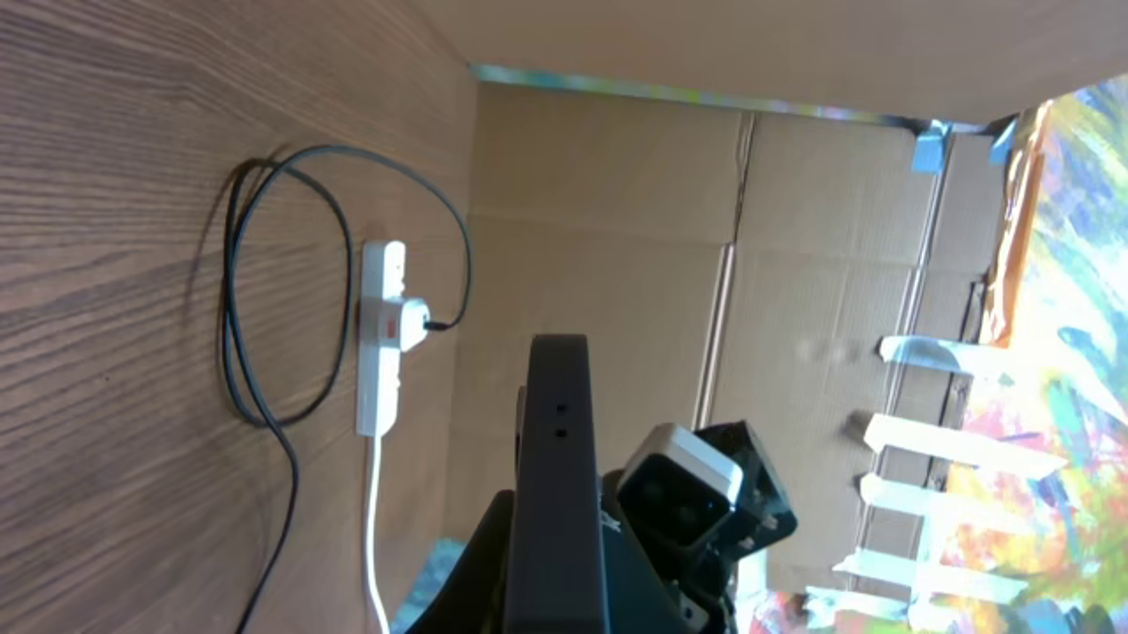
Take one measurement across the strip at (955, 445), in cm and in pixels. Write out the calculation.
Actual size ≈ 32.2 cm
Edges: (866, 431), (1063, 464)
Apparent size = √((1063 - 866)² + (464 - 431)²) = 200 px
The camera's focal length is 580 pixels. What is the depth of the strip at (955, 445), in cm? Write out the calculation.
Distance from the camera = focal length × actual size / apparent size = 580 × 32.2 / 200 = 93.4 cm
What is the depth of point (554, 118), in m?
0.928
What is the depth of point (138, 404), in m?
0.305
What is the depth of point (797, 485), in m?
0.984
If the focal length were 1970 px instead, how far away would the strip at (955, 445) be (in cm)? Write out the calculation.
Distance from the camera = focal length × actual size / apparent size = 1970 × 32.2 / 200 = 317.2 cm
